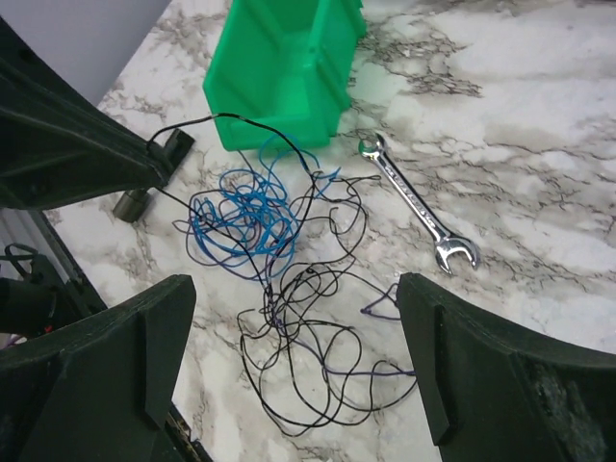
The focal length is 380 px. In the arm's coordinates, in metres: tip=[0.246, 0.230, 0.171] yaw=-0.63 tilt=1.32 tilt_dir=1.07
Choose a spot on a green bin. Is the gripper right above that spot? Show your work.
Green bin: pixel (279, 71)
Where the gripper would land: (398, 337)
Error right in the image ≈ -0.101 m
Error up in the image ≈ 0.299 m
Image right, in the arm's axes = (cos(yaw), sin(yaw)) = (cos(-0.63), sin(-0.63)) = (0.808, -0.589)
Image up, in the arm's axes = (-sin(yaw), cos(yaw)) = (0.589, 0.808)
Move = error right × image right + error up × image up = -0.101 × (0.808, -0.589) + 0.299 × (0.589, 0.808) = (0.095, 0.301) m
Goal = tip + move = (0.246, 0.230) + (0.095, 0.301) = (0.341, 0.531) m
Distance to move = √(0.095² + 0.301²) = 0.316 m
Lined up (within 0.02 m)? 0.316 ≥ 0.02, so no
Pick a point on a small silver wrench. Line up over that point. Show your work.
Small silver wrench: pixel (448, 243)
Where the gripper would land: (398, 337)
Error right in the image ≈ 0.046 m
Error up in the image ≈ 0.063 m
Image right, in the arm's axes = (cos(yaw), sin(yaw)) = (cos(-0.63), sin(-0.63)) = (0.808, -0.589)
Image up, in the arm's axes = (-sin(yaw), cos(yaw)) = (0.589, 0.808)
Move = error right × image right + error up × image up = 0.046 × (0.808, -0.589) + 0.063 × (0.589, 0.808) = (0.074, 0.024) m
Goal = tip + move = (0.246, 0.230) + (0.074, 0.024) = (0.320, 0.254) m
Distance to move = √(0.074² + 0.024²) = 0.078 m
Lined up before moving (within 0.02 m)? 0.078 ≥ 0.02, so no
